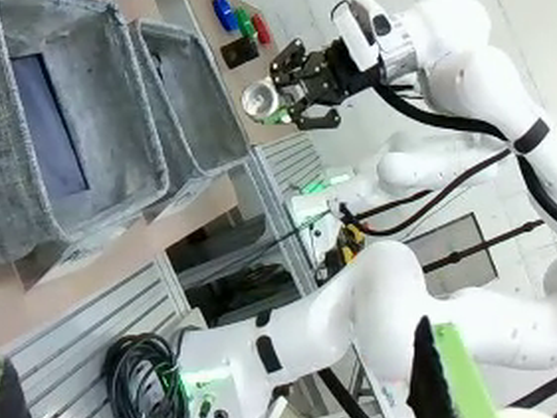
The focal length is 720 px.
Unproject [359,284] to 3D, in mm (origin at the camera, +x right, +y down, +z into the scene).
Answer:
(117, 107, 1017)

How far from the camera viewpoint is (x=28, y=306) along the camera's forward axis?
0.594 meters

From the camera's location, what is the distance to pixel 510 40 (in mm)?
3419

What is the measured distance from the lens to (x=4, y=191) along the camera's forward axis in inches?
19.82

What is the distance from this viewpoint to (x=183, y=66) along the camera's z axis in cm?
111.9

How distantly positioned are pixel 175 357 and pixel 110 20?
0.513m

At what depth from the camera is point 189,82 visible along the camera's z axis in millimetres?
1124

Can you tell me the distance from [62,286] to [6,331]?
0.102 meters

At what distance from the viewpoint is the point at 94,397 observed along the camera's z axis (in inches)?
34.04

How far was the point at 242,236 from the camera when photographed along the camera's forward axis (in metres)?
2.212

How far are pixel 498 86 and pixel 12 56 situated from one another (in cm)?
62.1

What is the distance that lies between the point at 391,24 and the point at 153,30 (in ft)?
1.087

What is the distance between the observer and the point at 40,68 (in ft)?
2.447

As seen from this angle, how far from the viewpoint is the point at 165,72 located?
1111 mm

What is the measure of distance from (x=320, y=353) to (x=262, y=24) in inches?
80.23

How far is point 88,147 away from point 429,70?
19.20 inches

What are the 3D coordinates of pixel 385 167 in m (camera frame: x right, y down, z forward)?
(0.314, -0.119, 2.087)

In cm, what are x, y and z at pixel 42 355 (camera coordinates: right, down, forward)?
(-27.3, 17.5, 80.1)
